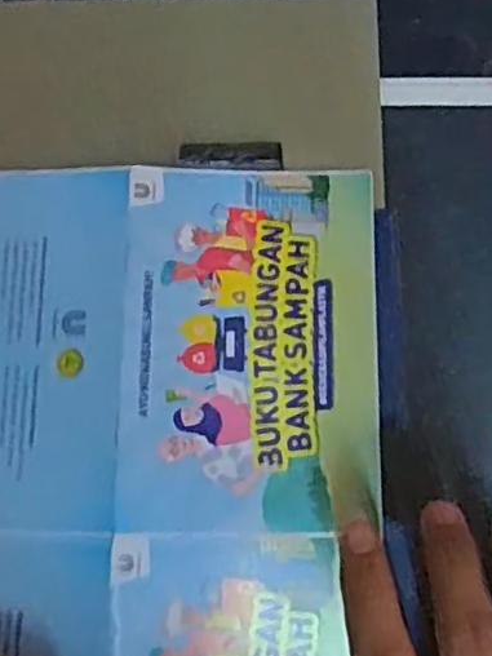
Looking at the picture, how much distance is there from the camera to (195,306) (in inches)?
13.07

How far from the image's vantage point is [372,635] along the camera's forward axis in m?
0.241

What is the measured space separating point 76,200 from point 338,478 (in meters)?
0.161

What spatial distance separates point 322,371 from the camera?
1.083ft

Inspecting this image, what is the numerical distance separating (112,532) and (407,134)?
0.225 metres

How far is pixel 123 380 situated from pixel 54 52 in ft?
0.550

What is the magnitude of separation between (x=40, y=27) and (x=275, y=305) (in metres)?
0.180

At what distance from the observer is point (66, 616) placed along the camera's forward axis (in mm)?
320

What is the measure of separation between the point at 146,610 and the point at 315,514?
75mm

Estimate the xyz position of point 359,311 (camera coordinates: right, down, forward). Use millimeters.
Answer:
(48, -8, 331)

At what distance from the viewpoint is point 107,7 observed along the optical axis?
36.3cm

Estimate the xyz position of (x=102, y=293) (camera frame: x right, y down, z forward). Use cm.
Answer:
(-6.0, -1.5, 33.1)

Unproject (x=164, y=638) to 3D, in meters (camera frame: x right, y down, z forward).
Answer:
(-0.031, 0.119, 0.316)

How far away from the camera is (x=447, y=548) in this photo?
25.8cm

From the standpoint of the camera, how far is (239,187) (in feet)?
1.117

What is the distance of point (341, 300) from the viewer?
13.11 inches

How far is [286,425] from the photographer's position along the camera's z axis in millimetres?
327

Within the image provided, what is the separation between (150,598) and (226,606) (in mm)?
30
